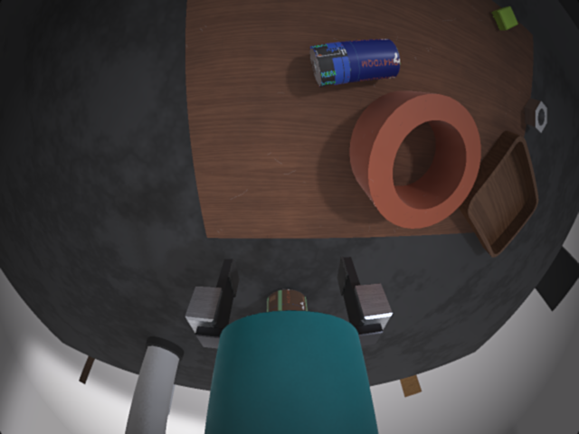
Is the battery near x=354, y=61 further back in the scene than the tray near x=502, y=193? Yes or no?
no
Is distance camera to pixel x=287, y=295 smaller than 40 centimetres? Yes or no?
yes
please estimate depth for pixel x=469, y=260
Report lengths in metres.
0.281 metres
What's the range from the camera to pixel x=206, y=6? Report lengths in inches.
4.5 inches
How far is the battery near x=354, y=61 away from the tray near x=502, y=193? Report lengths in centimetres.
28.1 centimetres
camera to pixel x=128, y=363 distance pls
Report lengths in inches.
20.2 inches
